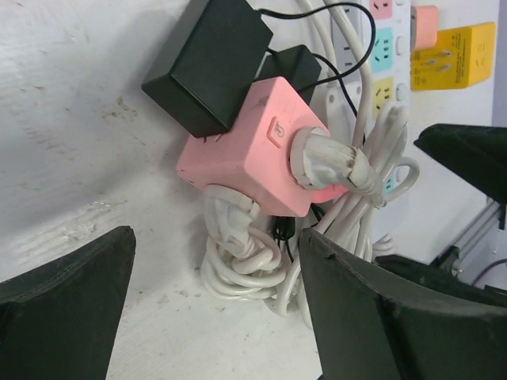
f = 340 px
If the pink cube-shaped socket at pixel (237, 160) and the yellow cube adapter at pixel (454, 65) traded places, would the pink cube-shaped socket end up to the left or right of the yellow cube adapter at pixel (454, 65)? Right
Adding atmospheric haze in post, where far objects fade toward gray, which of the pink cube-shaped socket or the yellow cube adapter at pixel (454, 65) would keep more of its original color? The pink cube-shaped socket
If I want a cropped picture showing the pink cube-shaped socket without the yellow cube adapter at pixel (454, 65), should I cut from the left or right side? Right
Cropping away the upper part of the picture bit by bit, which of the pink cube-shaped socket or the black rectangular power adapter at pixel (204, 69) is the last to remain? The pink cube-shaped socket
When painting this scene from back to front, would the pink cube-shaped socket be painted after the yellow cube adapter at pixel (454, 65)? Yes
